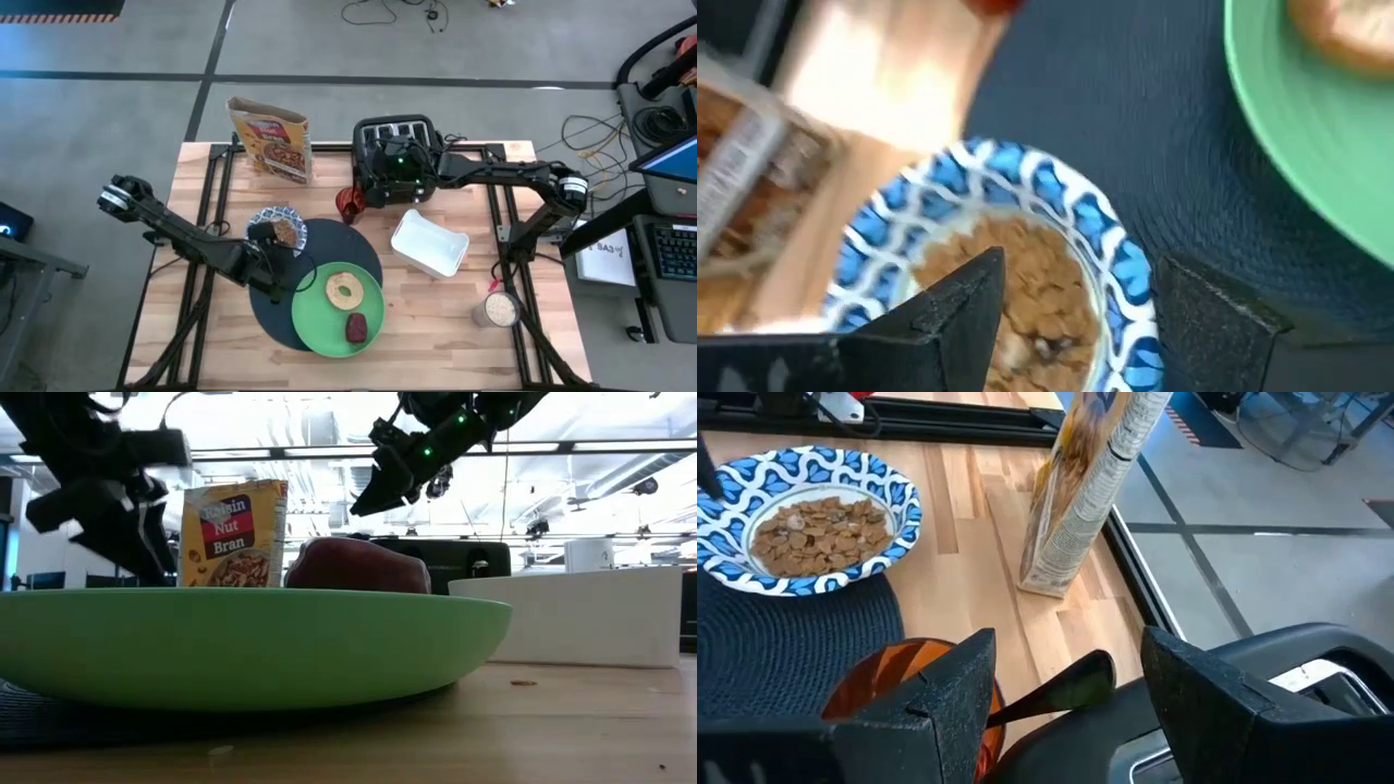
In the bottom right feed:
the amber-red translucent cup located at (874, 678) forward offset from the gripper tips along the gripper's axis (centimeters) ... 6
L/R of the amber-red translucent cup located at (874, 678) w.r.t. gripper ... left
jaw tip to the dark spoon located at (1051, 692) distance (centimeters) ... 6
